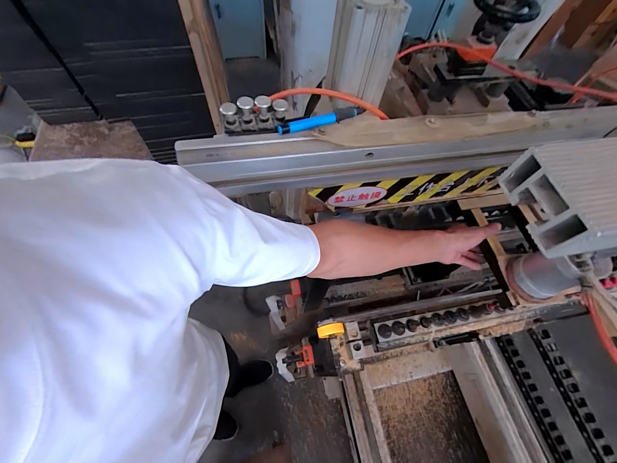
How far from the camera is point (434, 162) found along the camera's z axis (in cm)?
42.8

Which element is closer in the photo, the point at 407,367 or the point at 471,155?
the point at 471,155

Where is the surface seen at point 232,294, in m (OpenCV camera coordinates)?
(-0.427, 0.351, 1.511)

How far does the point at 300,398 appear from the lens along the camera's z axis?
1.312 meters

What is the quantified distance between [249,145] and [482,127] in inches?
12.98

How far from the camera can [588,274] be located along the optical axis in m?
0.369

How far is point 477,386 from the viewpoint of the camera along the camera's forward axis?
3.935 feet

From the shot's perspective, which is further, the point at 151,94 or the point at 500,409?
the point at 500,409

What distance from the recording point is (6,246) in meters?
0.146

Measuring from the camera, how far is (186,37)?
551mm

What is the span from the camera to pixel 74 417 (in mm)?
153

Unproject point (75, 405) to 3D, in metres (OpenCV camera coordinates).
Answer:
(-0.132, 0.098, 0.153)

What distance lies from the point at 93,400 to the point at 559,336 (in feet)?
7.520

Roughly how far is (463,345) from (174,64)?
57.83 inches

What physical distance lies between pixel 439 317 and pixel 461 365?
87.8cm

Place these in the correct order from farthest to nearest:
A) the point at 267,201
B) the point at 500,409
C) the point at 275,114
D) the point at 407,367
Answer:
the point at 407,367, the point at 500,409, the point at 267,201, the point at 275,114

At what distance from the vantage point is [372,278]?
102.8 centimetres

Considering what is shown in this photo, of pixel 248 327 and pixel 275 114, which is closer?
pixel 275 114

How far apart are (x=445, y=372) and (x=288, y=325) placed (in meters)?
0.887

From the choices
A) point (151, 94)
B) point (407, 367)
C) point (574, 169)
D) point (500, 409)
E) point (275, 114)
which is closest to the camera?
point (574, 169)

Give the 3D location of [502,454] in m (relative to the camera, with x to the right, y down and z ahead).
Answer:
(0.792, 0.910, 1.107)

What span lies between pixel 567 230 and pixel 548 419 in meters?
1.654

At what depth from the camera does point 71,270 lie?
0.542 feet
